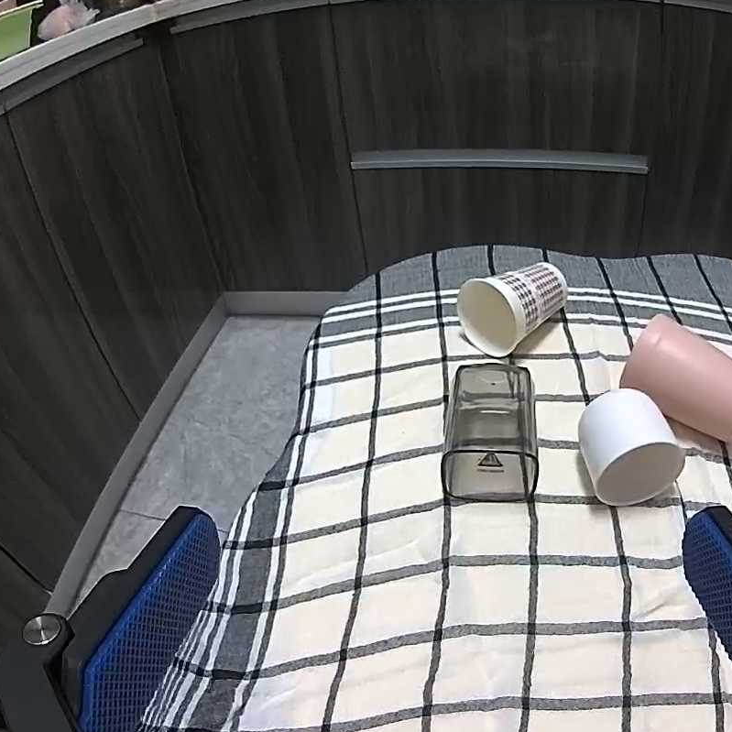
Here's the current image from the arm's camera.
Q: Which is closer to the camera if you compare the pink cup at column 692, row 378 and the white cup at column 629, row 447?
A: the white cup
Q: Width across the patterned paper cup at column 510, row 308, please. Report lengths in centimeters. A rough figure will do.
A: about 6 cm
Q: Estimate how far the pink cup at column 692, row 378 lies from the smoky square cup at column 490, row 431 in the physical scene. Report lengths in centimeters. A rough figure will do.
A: about 17 cm
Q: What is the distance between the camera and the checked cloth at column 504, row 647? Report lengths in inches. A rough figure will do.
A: about 12 in
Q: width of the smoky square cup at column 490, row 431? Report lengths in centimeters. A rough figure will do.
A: about 7 cm
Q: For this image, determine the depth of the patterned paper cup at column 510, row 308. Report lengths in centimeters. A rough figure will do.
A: about 48 cm
